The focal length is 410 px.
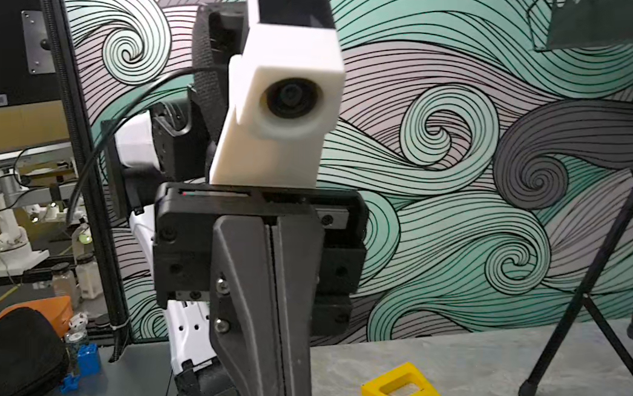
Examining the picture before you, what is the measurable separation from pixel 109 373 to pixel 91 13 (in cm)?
58.6

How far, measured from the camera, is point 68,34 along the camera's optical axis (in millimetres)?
651

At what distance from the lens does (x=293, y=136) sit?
0.483 ft

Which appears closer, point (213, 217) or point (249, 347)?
point (249, 347)

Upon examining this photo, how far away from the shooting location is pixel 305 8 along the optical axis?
0.447 feet

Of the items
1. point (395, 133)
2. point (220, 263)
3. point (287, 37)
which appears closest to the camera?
point (287, 37)

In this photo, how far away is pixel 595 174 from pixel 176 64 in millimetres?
749

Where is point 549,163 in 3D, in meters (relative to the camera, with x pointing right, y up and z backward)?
(0.390, 0.057, -0.791)

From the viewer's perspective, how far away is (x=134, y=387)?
62.7 cm

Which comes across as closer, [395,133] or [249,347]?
[249,347]

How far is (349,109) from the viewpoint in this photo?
2.414 ft

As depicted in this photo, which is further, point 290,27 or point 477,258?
point 477,258

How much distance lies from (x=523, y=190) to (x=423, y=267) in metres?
0.21

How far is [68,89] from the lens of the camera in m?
0.66

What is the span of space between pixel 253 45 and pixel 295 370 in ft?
0.32

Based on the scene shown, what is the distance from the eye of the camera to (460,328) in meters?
0.84

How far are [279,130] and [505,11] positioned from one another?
2.335ft

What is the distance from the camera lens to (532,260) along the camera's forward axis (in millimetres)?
829

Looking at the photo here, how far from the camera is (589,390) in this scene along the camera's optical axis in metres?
0.62

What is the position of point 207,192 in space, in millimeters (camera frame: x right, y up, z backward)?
(-47, 2, -170)

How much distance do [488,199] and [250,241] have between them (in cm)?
71.7

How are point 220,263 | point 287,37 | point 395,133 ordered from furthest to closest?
point 395,133 > point 220,263 > point 287,37

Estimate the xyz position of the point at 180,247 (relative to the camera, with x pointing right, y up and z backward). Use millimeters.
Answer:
(-60, -20, -173)
